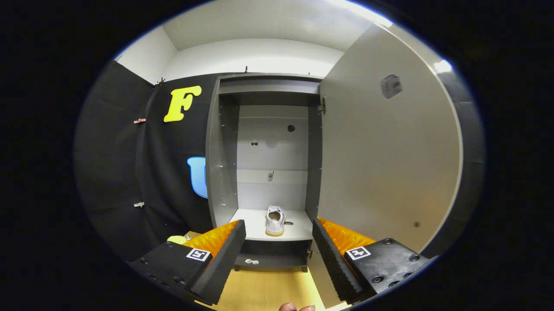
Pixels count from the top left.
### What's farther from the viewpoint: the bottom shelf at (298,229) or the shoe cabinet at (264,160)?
shoe cabinet

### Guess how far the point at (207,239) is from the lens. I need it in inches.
3.8

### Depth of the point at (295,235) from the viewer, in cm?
45.7

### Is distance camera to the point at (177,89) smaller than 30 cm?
no

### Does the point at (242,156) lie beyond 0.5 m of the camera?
yes

